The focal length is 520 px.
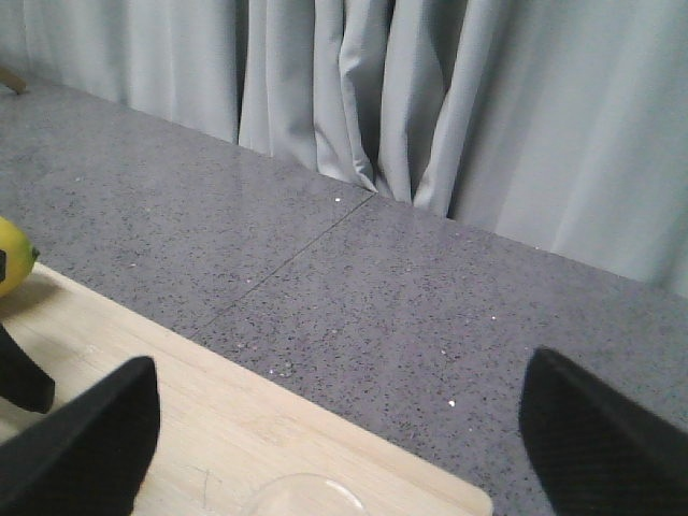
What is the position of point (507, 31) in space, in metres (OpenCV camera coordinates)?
(0.149, -0.201, 0.496)

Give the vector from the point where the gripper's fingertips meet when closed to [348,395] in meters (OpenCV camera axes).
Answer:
(0.000, 0.064, 0.221)

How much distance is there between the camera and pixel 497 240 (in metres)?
0.547

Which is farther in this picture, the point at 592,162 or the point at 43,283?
the point at 592,162

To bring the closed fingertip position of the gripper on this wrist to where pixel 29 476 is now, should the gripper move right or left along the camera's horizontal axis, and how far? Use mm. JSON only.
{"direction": "left", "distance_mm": 43}

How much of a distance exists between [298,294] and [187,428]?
0.162 meters

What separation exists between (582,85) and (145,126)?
516 mm

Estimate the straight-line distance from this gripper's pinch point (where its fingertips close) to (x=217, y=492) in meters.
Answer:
0.170

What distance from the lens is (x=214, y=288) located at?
414mm

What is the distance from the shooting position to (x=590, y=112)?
0.483 metres

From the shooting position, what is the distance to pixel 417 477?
0.272m

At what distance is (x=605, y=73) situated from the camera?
46.6 cm

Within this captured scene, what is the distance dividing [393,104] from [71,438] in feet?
1.629

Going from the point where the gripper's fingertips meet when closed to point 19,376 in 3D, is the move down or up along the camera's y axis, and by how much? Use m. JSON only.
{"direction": "down", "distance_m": 0.023}

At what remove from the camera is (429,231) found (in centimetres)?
54.5

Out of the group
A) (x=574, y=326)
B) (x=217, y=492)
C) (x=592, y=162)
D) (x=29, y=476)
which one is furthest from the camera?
(x=592, y=162)

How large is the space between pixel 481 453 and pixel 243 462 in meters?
0.140

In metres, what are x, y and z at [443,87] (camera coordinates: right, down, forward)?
(0.096, -0.160, 0.531)

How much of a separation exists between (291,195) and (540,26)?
29.2 centimetres

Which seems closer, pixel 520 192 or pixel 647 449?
pixel 647 449

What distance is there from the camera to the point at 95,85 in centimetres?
75.0

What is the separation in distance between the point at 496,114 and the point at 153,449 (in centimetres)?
49.9

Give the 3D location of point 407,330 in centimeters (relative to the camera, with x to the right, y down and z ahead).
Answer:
(4.6, 6.4, 40.3)

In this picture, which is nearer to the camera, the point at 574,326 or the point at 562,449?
the point at 562,449

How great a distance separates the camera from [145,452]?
0.104 m

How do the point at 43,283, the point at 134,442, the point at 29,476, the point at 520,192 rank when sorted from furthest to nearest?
the point at 520,192
the point at 43,283
the point at 134,442
the point at 29,476

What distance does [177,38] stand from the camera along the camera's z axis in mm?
650
